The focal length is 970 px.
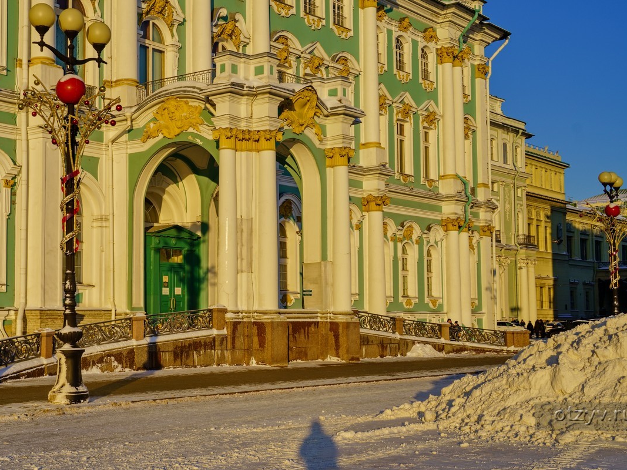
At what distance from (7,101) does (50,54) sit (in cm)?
155

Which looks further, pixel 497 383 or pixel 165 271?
pixel 165 271

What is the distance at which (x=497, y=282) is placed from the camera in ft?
163

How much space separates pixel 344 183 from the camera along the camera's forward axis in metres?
26.6

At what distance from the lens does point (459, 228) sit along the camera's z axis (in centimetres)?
3962

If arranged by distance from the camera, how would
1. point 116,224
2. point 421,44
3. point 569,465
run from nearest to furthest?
point 569,465, point 116,224, point 421,44

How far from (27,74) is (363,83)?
1461cm

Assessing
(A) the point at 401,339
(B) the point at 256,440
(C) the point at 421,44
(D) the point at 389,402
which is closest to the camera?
(B) the point at 256,440

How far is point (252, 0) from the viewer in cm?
2923

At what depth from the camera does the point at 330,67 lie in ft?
110

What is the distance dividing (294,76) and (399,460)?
1782 centimetres

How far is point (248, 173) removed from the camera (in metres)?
24.3

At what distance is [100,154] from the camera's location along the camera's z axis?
2544 cm

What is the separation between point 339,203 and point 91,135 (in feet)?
22.3

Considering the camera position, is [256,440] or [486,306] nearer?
[256,440]

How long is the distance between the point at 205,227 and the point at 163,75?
178 inches

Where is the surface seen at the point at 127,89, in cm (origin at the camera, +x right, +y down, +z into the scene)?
(-487, -380, 2537)

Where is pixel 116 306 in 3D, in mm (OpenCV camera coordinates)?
(-5102, 1866, 25149)

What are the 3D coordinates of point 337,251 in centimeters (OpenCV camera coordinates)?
(65, 44, 2637)

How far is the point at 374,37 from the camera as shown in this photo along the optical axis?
35.0 metres

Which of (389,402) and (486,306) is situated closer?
(389,402)

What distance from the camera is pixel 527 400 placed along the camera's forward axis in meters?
12.1

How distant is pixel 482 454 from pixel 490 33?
35481 millimetres
